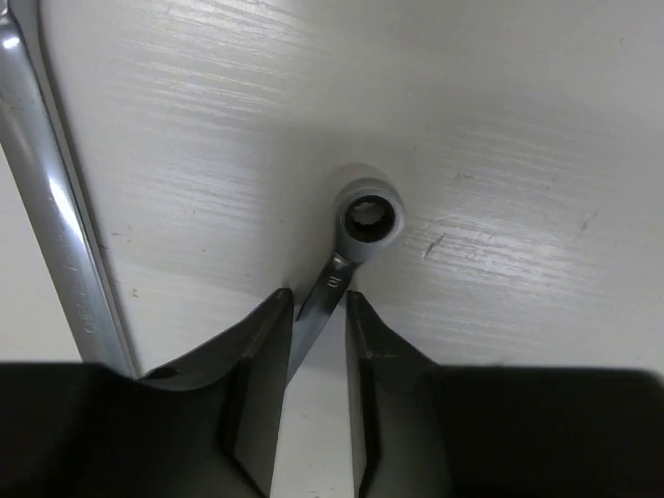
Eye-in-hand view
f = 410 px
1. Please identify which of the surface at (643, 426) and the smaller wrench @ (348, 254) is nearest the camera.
surface at (643, 426)
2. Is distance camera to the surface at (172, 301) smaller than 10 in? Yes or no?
yes
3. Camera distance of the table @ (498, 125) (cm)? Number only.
11.3
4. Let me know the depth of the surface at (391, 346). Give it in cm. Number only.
9.1
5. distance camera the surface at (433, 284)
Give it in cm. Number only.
14.3
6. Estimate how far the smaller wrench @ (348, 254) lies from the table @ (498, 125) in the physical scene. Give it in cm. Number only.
5.8
